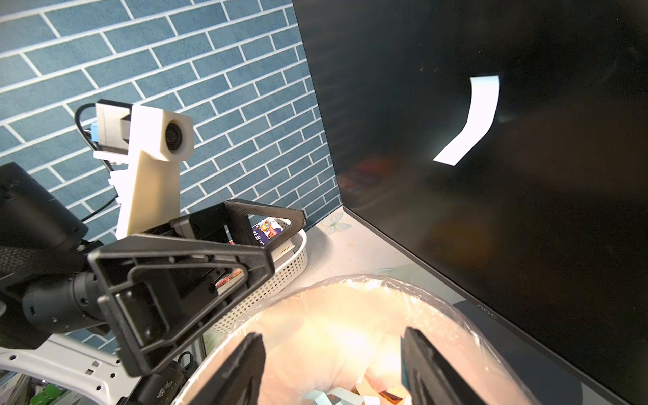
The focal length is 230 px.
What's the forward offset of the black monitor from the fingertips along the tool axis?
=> roughly 13.1 centimeters
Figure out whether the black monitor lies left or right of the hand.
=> right
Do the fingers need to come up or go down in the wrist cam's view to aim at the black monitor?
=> up
